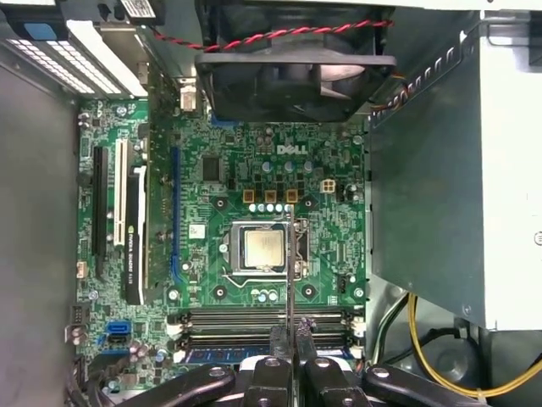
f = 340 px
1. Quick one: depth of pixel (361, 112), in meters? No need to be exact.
0.27 meters.
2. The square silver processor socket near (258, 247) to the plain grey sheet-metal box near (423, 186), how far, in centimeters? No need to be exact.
14 centimeters.
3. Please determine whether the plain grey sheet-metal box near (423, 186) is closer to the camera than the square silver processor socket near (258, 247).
Yes.
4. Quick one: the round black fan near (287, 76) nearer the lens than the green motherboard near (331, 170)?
Yes.
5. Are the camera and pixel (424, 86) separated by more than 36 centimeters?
No.
